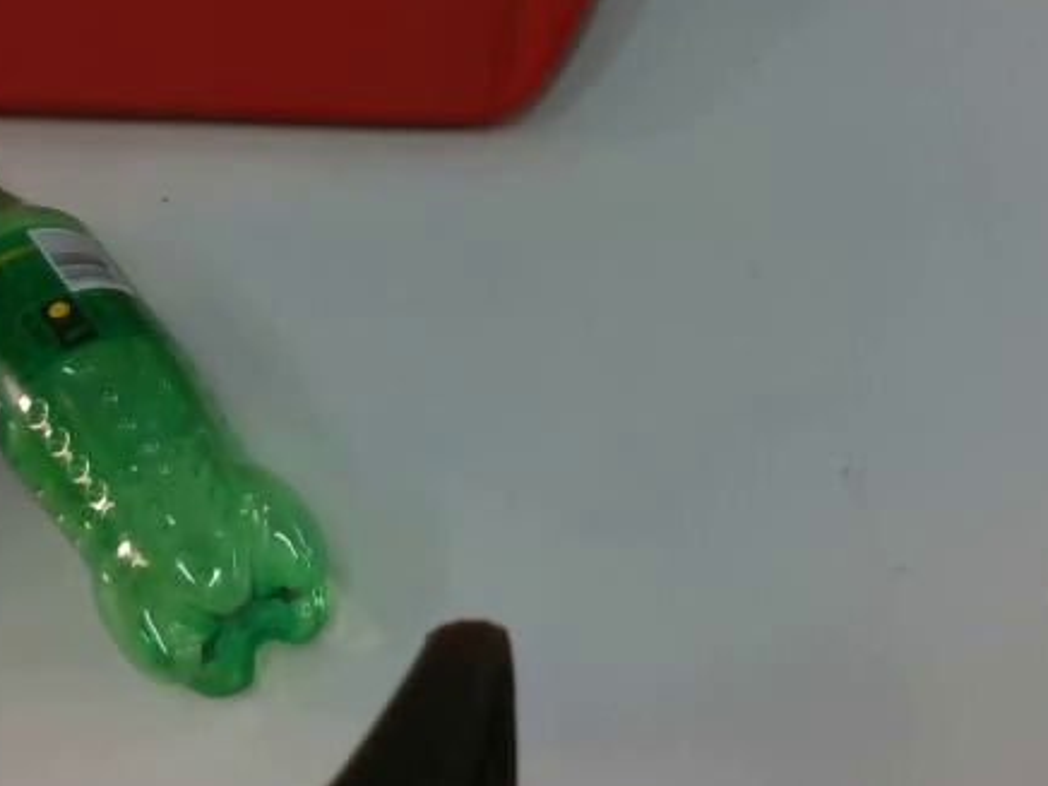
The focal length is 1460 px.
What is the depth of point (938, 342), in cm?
49.1
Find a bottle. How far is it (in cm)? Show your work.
Location: (203, 554)
Endpoints: (7, 461), (175, 349)
Apparent size = √((175 − 7)² + (461 − 349)²) = 202 px
Real size ≈ 5.7 cm
Depth = focal length × real size / apparent size = 1460 × 5.7 / 202 = 41.2 cm
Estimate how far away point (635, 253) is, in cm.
52.4
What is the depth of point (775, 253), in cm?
52.0
